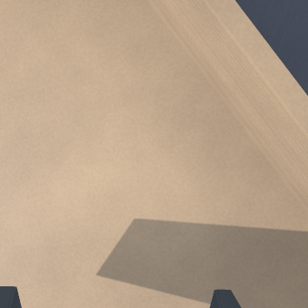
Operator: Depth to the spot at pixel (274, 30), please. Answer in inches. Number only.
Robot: 4.7
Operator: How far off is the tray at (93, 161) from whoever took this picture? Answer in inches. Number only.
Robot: 4.6
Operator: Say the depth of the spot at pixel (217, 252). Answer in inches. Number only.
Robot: 4.7
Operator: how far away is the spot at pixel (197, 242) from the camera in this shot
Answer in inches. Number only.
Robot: 4.7
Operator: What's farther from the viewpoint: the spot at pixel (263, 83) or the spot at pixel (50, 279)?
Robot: spot at pixel (50, 279)
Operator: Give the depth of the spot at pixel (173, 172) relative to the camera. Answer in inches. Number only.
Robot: 4.6
